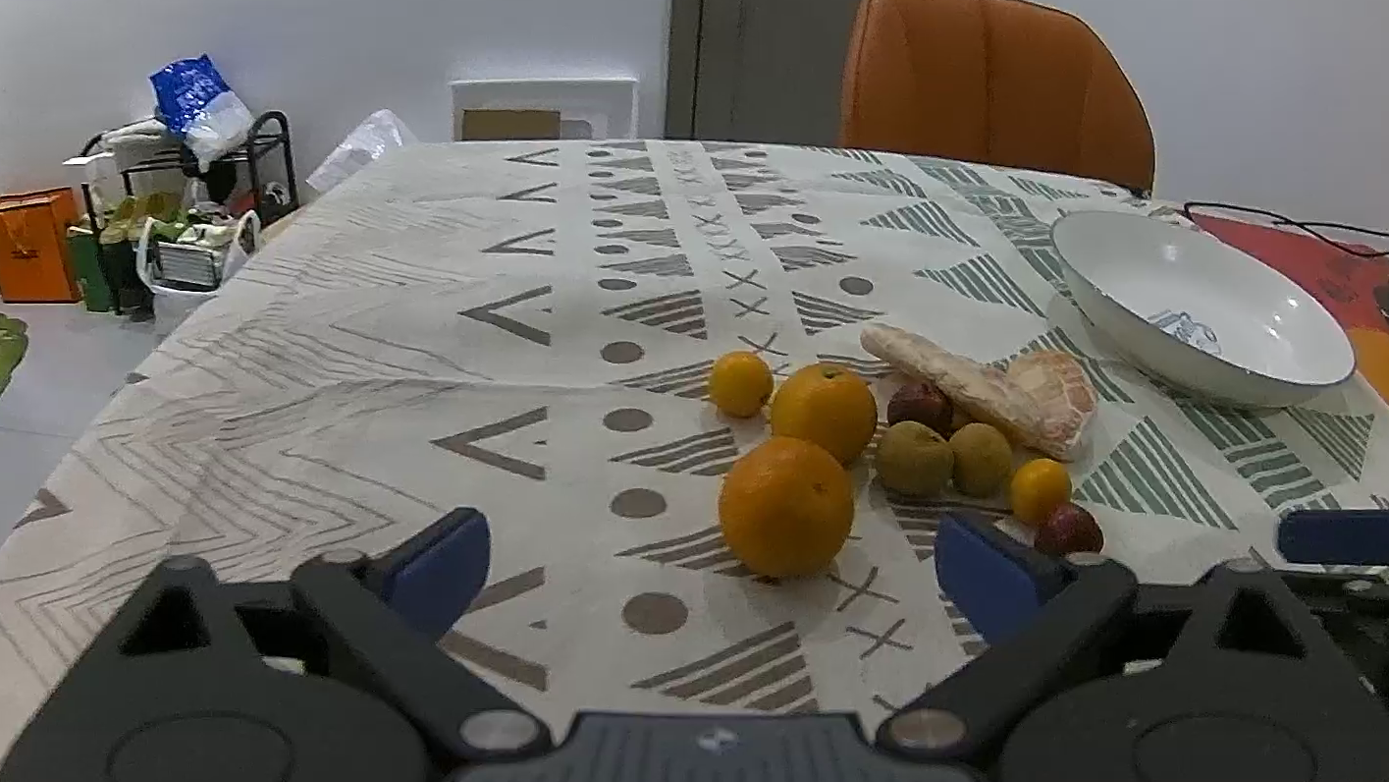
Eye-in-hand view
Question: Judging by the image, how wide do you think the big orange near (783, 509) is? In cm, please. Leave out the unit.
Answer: 4.0

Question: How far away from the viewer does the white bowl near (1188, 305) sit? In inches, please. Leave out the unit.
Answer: 15.7

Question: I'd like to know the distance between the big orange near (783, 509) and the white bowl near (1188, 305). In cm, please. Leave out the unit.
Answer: 35.5

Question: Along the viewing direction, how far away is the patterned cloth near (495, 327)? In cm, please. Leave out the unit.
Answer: 31.8

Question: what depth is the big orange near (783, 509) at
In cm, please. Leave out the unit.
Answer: 20.1

